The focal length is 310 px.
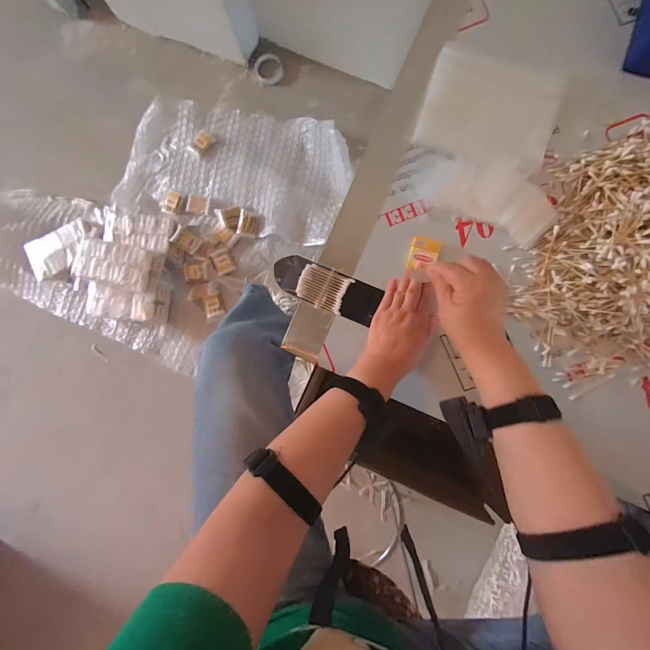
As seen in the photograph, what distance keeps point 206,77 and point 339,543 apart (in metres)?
1.265

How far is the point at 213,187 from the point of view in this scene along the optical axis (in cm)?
95.3

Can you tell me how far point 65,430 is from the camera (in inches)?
40.80

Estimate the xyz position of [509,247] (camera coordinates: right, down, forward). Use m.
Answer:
(0.274, -0.116, 0.463)

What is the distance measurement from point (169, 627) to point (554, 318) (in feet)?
1.761

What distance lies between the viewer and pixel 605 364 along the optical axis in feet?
1.472

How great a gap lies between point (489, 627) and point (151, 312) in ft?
3.189

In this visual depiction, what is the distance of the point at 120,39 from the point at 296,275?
109.5 centimetres

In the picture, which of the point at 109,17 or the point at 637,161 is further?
the point at 109,17

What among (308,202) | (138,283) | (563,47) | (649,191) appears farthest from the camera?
(308,202)

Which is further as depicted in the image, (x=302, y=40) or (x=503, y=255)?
(x=302, y=40)

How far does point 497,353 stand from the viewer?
34.2cm

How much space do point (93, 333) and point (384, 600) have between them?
1037 millimetres

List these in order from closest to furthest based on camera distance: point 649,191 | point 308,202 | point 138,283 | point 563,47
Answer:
point 649,191
point 563,47
point 138,283
point 308,202

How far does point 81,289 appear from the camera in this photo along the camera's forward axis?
3.022 feet

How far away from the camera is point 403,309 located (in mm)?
430

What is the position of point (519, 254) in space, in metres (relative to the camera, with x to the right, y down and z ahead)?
(0.286, -0.104, 0.459)

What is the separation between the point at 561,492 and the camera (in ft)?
0.918

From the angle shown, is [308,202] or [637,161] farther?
[308,202]

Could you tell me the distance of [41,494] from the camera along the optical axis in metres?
1.016

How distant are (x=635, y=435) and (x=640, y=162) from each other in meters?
0.380

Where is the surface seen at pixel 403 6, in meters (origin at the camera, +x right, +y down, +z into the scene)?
(0.208, -0.841, 0.823)

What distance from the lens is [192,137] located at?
3.120ft
